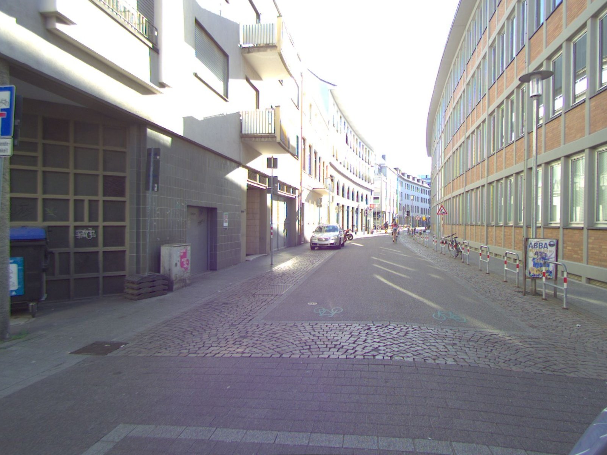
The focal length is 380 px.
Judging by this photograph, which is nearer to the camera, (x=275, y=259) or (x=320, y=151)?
(x=275, y=259)

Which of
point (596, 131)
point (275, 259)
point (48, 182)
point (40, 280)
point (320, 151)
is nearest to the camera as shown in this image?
point (40, 280)

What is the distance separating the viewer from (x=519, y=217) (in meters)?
14.3

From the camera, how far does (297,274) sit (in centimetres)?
1102

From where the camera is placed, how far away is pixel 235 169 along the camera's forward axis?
525 inches

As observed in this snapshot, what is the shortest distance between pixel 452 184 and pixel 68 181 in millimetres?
27235

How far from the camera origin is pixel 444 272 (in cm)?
1118

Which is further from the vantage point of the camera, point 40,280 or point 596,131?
point 596,131

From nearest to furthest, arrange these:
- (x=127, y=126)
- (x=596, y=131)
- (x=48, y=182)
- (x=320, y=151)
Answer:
(x=48, y=182)
(x=127, y=126)
(x=596, y=131)
(x=320, y=151)

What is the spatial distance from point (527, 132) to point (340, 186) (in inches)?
1416

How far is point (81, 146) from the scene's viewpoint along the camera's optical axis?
7.63 meters

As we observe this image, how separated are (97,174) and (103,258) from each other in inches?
65.1

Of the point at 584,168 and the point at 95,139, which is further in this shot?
the point at 584,168

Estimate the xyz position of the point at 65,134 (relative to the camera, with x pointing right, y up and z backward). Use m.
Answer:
(-4.66, 1.75, -7.49)

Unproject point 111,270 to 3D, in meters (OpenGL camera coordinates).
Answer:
(-4.00, -0.87, -7.99)

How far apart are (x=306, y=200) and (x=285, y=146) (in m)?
12.8

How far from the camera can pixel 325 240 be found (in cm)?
2117

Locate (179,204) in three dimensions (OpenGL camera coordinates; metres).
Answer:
(-3.12, 0.55, -9.56)

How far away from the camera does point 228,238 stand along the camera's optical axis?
42.0 feet

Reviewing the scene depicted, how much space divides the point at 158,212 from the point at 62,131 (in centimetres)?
237

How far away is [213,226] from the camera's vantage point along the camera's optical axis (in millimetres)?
11946

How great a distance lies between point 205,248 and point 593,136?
11.0 meters

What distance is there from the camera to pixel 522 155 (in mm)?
13893
